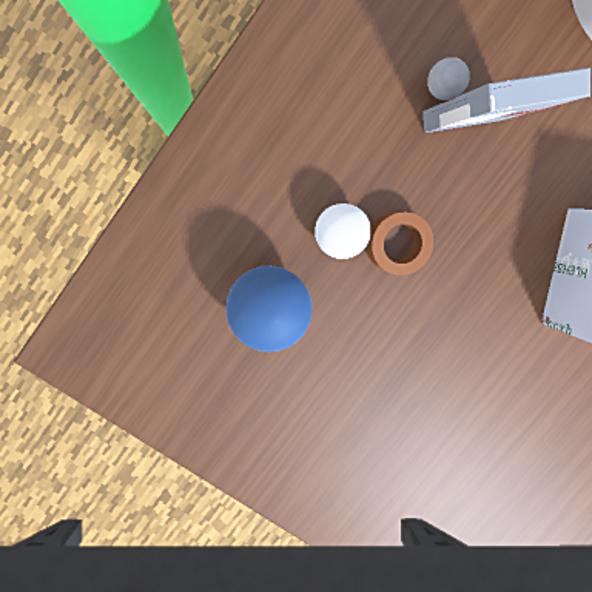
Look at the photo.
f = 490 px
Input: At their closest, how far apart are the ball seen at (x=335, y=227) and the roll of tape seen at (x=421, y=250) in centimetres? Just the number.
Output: 0.5
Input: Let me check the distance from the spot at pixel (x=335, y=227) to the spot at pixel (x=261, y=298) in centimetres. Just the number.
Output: 7.8
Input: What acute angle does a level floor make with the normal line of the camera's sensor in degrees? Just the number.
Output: 76
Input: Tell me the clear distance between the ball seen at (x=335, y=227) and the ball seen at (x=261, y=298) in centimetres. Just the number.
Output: 2.9
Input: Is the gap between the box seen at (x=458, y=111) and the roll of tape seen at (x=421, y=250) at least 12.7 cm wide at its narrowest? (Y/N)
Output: N
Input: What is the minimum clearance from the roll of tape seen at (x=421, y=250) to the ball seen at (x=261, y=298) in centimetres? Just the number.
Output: 6.2
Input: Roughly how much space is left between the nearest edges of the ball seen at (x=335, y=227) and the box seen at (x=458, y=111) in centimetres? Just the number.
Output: 8.3
